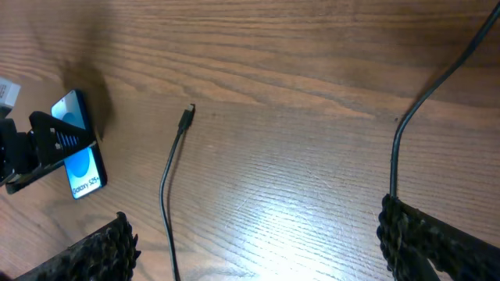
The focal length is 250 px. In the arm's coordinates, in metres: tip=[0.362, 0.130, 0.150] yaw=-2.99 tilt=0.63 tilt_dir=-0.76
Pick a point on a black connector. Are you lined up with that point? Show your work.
Black connector: pixel (186, 119)
Spot straight below the gripper: (316, 184)
Gap right in the image ≈ -0.146 m
Gap up in the image ≈ 0.069 m
Image right, in the arm's axes = (cos(yaw), sin(yaw)) = (cos(-2.99), sin(-2.99)) = (-0.989, -0.151)
Image up, in the arm's axes = (-sin(yaw), cos(yaw)) = (0.151, -0.989)
Move = gap right × image right + gap up × image up = -0.146 × (-0.989, -0.151) + 0.069 × (0.151, -0.989) = (0.155, -0.046) m
New position = tip + move = (0.362, 0.130) + (0.155, -0.046) = (0.517, 0.084) m
Distance to move = √(0.155² + (-0.046)²) = 0.162 m
Lined up (within 0.02 m)? 0.162 ≥ 0.02, so no
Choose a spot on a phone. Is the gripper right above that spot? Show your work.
Phone: pixel (86, 172)
Spot straight below the gripper: (316, 184)
Gap right in the image ≈ -0.321 m
Gap up in the image ≈ 0.003 m
Image right, in the arm's axes = (cos(yaw), sin(yaw)) = (cos(-2.99), sin(-2.99)) = (-0.989, -0.151)
Image up, in the arm's axes = (-sin(yaw), cos(yaw)) = (0.151, -0.989)
Move = gap right × image right + gap up × image up = -0.321 × (-0.989, -0.151) + 0.003 × (0.151, -0.989) = (0.318, 0.046) m
New position = tip + move = (0.362, 0.130) + (0.318, 0.046) = (0.680, 0.176) m
Distance to move = √(0.318² + 0.046²) = 0.321 m
Lined up (within 0.02 m)? 0.321 ≥ 0.02, so no
